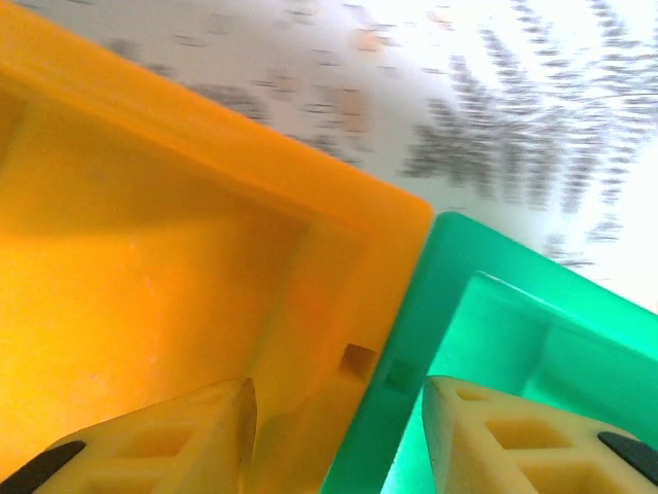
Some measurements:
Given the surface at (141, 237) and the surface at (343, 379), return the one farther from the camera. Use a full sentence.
Checking the surface at (141, 237) against the surface at (343, 379), the farther from the camera turns out to be the surface at (141, 237).
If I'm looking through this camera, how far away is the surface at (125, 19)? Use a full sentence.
Looking through the camera, the surface at (125, 19) is about 5.2 inches away.
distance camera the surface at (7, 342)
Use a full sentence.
The surface at (7, 342) has a depth from the camera of 4.9 inches.
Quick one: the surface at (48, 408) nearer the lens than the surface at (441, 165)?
yep
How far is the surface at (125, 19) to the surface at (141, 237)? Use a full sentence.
The vector from the surface at (125, 19) to the surface at (141, 237) has a length of 2.9 inches.
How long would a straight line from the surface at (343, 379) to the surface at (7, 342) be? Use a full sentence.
The distance separating the surface at (343, 379) and the surface at (7, 342) is roughly 4.5 inches.
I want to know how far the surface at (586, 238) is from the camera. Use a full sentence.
From the look of it, the surface at (586, 238) is 7.1 inches from the camera.
